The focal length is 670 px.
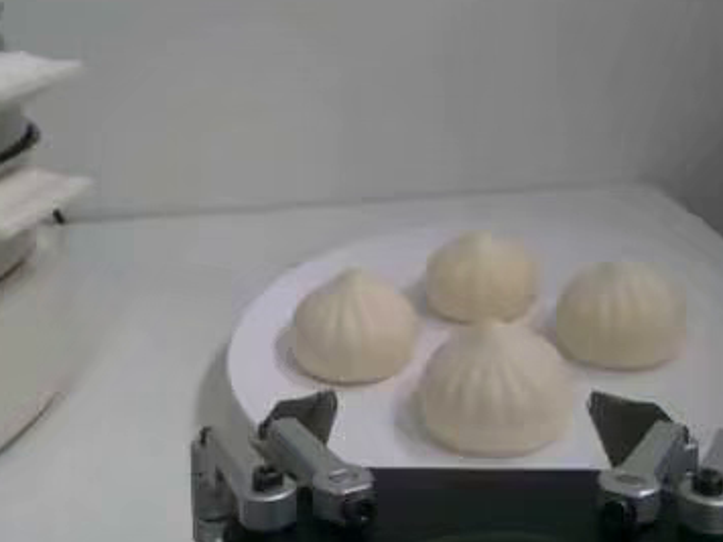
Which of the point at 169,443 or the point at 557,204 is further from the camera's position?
the point at 557,204

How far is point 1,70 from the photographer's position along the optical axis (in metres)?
0.318

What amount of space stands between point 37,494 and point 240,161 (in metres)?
0.407

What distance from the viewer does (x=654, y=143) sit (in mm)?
693

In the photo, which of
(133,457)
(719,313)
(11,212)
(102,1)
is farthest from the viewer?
(102,1)

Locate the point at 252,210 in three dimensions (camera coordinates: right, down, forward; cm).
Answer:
(-11.2, -6.4, 71.4)

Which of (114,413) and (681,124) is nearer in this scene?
(114,413)

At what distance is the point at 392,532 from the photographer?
0.144m

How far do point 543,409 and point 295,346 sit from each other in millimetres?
160

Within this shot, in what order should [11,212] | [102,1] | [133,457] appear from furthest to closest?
[102,1] → [133,457] → [11,212]

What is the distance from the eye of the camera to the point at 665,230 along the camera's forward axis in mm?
584

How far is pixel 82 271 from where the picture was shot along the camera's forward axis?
609 mm

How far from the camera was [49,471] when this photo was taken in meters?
0.370

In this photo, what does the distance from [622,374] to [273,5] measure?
46.4 centimetres

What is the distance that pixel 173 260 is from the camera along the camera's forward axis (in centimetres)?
61.1

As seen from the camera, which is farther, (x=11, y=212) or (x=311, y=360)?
(x=311, y=360)

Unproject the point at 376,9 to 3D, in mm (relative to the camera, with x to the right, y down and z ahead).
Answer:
(15, -251, 629)

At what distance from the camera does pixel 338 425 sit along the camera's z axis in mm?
365

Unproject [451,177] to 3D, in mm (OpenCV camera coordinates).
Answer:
(98, -100, 704)

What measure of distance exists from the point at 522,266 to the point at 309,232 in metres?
0.258

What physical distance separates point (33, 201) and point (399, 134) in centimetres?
40.6

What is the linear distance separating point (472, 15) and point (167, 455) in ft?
1.586

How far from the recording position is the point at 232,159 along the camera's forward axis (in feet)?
2.270
